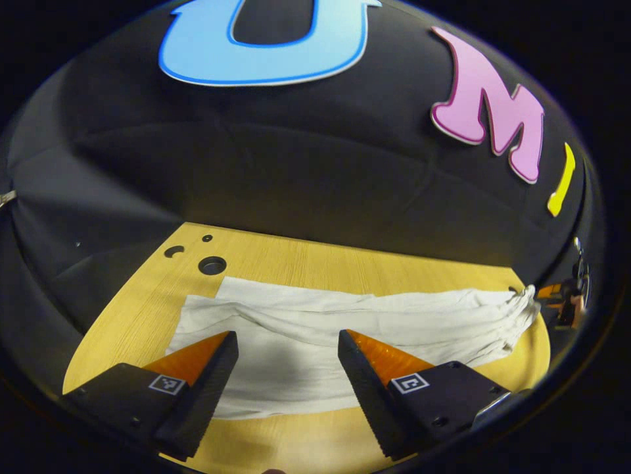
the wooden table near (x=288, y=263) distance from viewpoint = 15 in
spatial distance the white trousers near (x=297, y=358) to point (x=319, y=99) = 15 in
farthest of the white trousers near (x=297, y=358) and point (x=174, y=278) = Point (x=174, y=278)
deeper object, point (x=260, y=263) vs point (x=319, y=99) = Point (x=260, y=263)
